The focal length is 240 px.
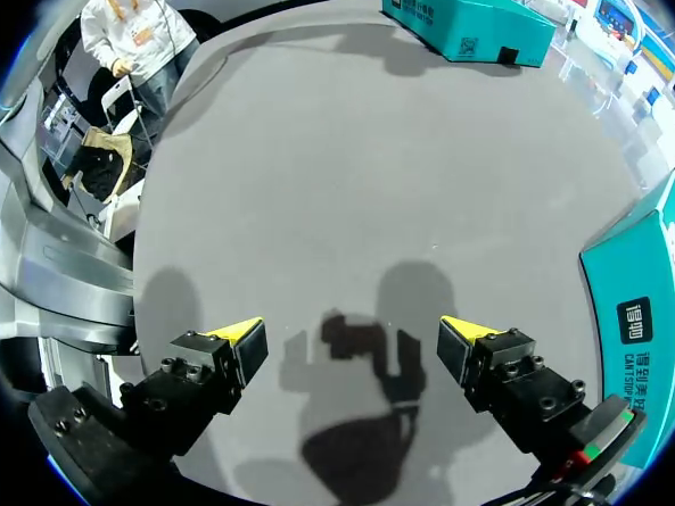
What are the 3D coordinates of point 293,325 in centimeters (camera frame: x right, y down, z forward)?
(-4.4, 7.2, 22.8)

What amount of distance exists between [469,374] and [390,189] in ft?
0.705

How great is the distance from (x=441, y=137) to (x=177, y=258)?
0.382 metres

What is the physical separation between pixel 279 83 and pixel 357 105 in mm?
168

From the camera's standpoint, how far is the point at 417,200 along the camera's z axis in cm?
24.5

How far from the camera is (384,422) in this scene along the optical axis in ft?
0.616

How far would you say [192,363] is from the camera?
0.210ft

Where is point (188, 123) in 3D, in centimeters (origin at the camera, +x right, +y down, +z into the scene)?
(-29.9, -24.5, 35.6)

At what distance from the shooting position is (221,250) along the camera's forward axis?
0.865 ft

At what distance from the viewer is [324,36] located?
388 millimetres

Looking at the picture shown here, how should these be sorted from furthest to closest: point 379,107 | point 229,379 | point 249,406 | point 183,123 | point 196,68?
1. point 196,68
2. point 183,123
3. point 379,107
4. point 249,406
5. point 229,379

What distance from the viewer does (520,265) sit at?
0.676ft

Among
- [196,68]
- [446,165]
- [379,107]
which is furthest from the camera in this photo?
[196,68]

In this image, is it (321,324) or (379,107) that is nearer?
(321,324)

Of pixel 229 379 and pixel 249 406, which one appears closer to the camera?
pixel 229 379

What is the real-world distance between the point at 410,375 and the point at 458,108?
353mm

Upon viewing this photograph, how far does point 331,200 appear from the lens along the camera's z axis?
0.853ft

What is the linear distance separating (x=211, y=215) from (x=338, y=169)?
0.173 metres

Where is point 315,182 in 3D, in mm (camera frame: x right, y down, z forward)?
(-26, -81, 269)

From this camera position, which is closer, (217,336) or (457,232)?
(217,336)

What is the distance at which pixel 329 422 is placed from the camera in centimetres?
19.5

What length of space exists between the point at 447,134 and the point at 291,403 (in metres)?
0.364

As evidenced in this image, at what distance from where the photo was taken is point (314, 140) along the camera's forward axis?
0.289 m
